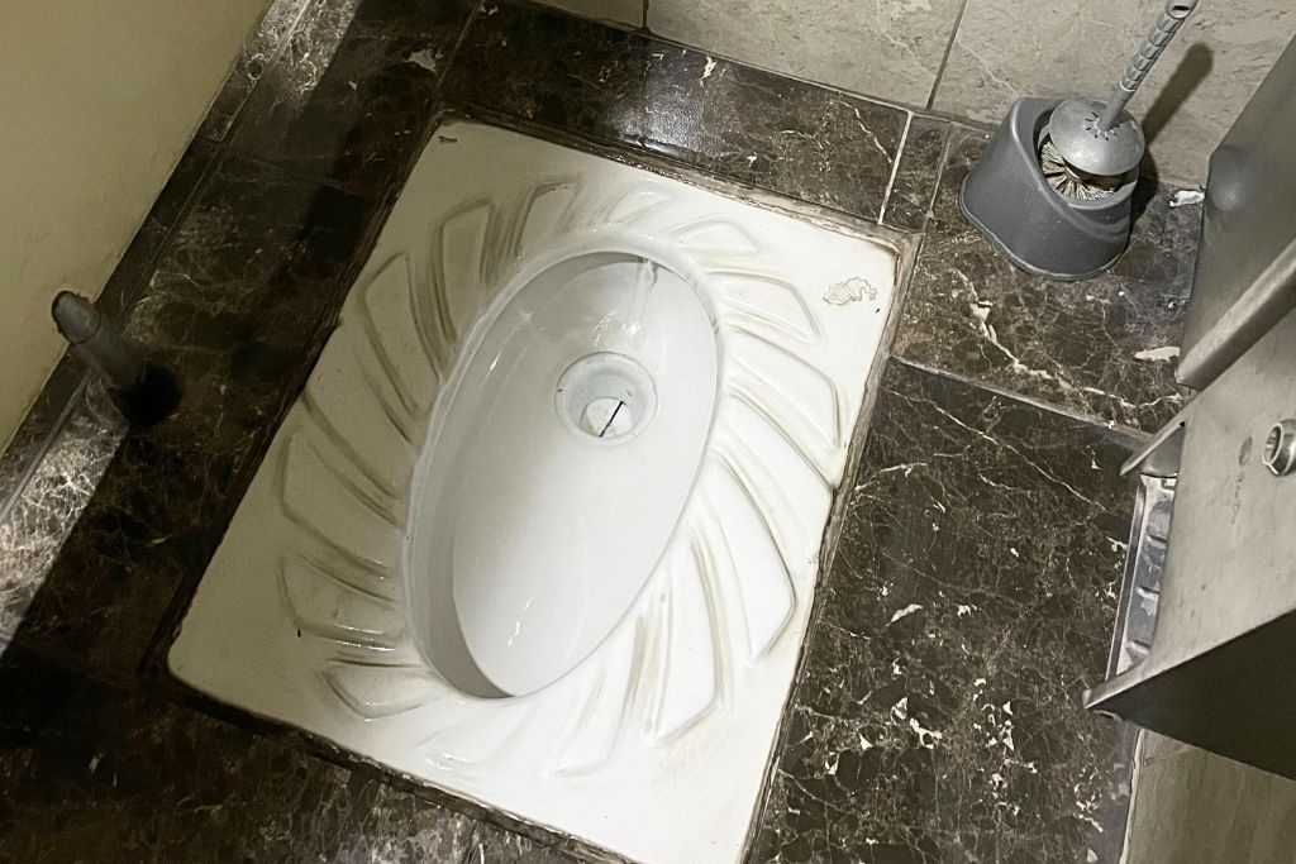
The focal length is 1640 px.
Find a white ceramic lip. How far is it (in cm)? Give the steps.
Location: (549, 481)
Endpoints: (468, 691), (643, 259)
Span in the image = sqrt((643 - 468)^2 + (691 - 259)^2) = 466 px
Physical span: about 34.2 cm
Distance = focal length * physical span / span in the image = 1640 * 34.2 / 466 = 120.4 cm
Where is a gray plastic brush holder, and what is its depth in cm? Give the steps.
Location: (1039, 205)
Endpoints: (987, 146), (1101, 271)
Span in the image = sqrt((1101 - 987)^2 + (271 - 146)^2) = 169 px
Physical span: about 12.3 cm
Distance = focal length * physical span / span in the image = 1640 * 12.3 / 169 = 119.4 cm
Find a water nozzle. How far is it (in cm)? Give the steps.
Location: (115, 361)
Endpoints: (55, 297), (166, 415)
Span in the image = sqrt((166 - 55)^2 + (415 - 297)^2) = 162 px
Physical span: about 11.0 cm
Distance = focal length * physical span / span in the image = 1640 * 11.0 / 162 = 111.4 cm
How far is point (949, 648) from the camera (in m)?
1.109
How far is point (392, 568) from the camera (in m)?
1.099
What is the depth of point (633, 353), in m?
1.265
